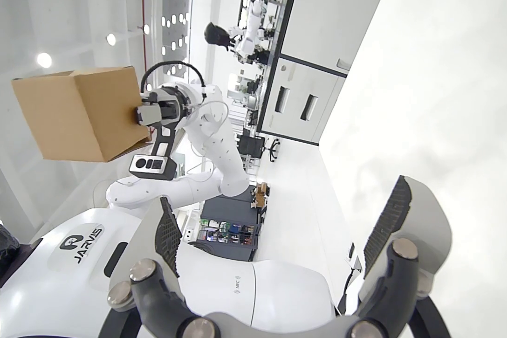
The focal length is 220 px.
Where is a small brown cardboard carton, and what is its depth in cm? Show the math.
Pixel: (80, 115)
Edges: (75, 71), (88, 161)
Apparent size = √((88 − 75)² + (161 − 71)²) = 91 px
Real size ≈ 8.4 cm
Depth = focal length × real size / apparent size = 220 × 8.4 / 91 = 20.3 cm
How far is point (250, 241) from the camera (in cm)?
508.1
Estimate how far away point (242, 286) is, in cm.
46.4
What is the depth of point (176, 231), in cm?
10.6
